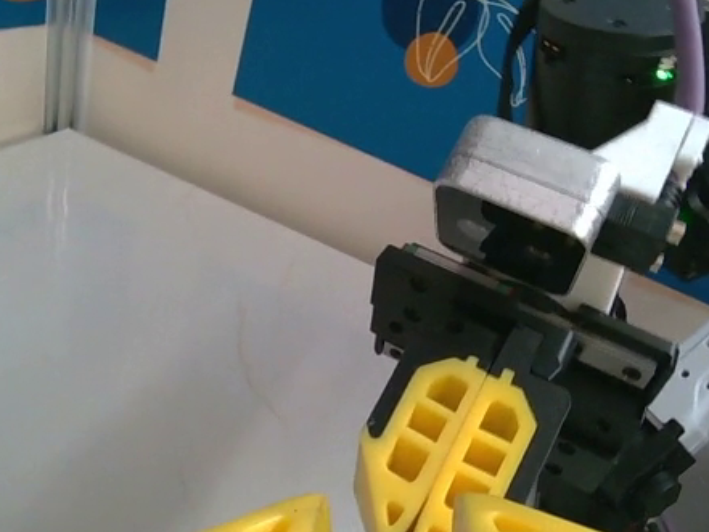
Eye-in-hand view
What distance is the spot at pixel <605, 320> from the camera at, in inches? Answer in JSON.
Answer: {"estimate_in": 7.9}
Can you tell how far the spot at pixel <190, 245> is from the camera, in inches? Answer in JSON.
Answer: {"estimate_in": 29.2}
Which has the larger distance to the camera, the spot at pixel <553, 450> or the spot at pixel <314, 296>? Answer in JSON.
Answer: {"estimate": "spot at pixel <314, 296>"}
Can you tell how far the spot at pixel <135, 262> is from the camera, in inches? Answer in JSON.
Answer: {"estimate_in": 26.9}
